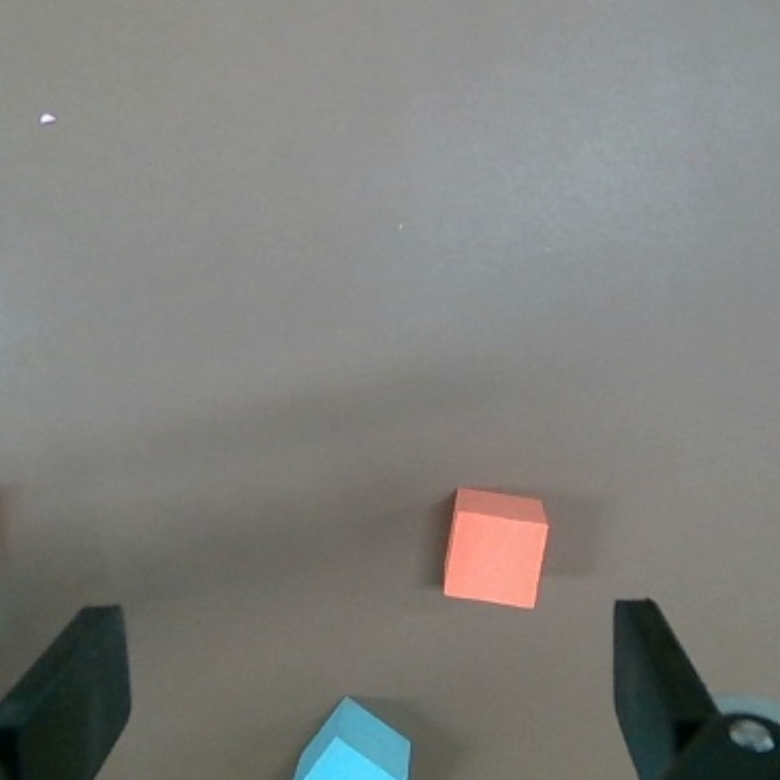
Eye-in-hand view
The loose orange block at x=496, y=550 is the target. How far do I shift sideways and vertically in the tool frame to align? You'd move 6.0 cm right and 14.4 cm down.
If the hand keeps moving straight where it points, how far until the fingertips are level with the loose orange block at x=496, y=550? Something like 37.4 cm.
